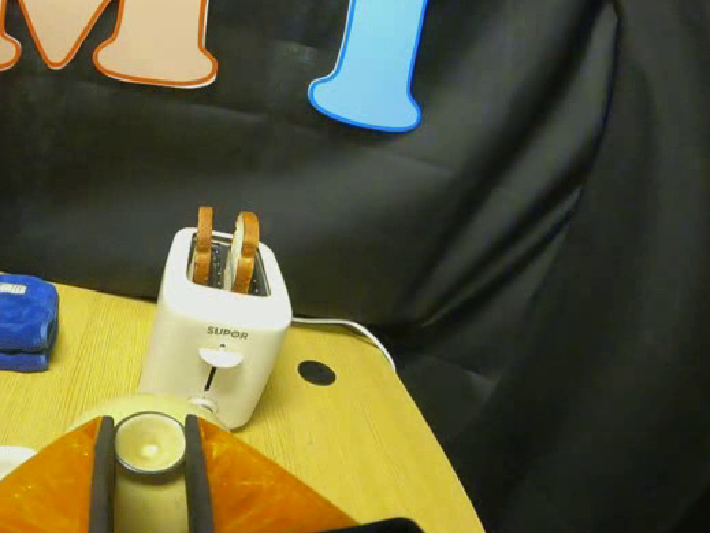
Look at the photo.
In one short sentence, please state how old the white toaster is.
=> The age of the toaster cannot be determined from the photo.
Estimate the distance from the camera to the point near <149, 445>. (in m) Digits only.
=> 0.123
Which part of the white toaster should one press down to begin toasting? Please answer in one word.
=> Lever
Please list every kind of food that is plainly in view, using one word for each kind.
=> Bread
